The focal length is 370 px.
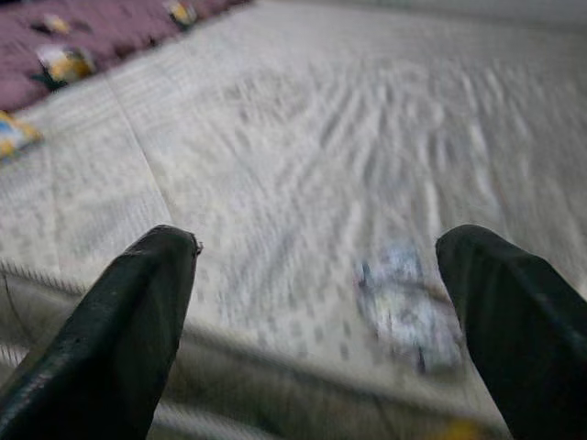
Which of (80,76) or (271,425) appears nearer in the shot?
(271,425)

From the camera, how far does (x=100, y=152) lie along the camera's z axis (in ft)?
1.485

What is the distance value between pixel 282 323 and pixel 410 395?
0.313ft

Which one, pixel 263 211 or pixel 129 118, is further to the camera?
pixel 129 118

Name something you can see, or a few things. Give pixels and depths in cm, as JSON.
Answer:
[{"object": "crumpled wrapper", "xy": [408, 307], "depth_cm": 24.8}]

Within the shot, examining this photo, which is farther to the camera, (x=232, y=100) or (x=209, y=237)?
(x=232, y=100)

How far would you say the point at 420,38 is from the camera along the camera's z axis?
3.134 ft

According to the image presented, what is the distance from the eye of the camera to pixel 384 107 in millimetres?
590

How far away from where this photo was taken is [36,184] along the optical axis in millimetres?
397

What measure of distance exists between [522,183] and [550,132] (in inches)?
7.31

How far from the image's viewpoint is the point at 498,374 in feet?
0.252

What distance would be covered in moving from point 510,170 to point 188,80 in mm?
523

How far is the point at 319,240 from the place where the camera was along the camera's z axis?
13.34 inches

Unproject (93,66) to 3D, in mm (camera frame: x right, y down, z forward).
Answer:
(-348, -264, 652)

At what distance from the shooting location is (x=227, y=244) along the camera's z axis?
33.1 cm

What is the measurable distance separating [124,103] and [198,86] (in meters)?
0.124

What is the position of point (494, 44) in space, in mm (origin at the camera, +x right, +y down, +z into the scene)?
(513, -438, 941)

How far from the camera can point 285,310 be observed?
279 mm
